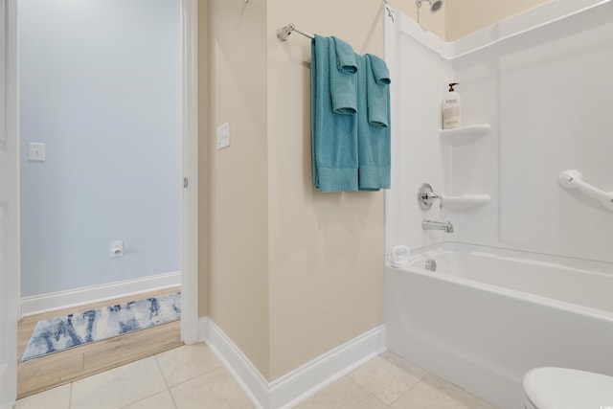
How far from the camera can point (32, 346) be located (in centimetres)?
155

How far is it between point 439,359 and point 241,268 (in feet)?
3.41

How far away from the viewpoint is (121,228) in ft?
7.35

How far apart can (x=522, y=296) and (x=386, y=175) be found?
75cm

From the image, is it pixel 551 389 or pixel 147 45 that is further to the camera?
pixel 147 45

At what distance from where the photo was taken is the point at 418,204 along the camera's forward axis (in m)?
1.77

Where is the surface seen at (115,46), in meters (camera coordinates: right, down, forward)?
(-1.52, -1.26, 2.18)

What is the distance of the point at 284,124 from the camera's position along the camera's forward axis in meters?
1.12

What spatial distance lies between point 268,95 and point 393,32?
99 cm

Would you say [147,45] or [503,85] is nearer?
[503,85]

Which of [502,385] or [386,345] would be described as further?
[386,345]

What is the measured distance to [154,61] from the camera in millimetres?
2346

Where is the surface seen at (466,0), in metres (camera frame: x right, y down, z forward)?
(1.15, -1.46, 1.96)

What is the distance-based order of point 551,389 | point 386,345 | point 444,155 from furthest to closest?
point 444,155
point 386,345
point 551,389

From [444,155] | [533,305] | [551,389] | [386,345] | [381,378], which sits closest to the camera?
[551,389]

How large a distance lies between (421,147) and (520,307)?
42.1 inches

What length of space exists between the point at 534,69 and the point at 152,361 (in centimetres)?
268

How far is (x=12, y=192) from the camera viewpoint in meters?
1.10

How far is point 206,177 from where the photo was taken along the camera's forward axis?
5.36 ft

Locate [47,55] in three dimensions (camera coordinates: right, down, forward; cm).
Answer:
(-183, -105, 194)

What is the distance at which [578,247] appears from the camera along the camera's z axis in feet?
4.82

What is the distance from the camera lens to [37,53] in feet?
6.27

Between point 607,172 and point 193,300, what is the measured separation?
2.31 m
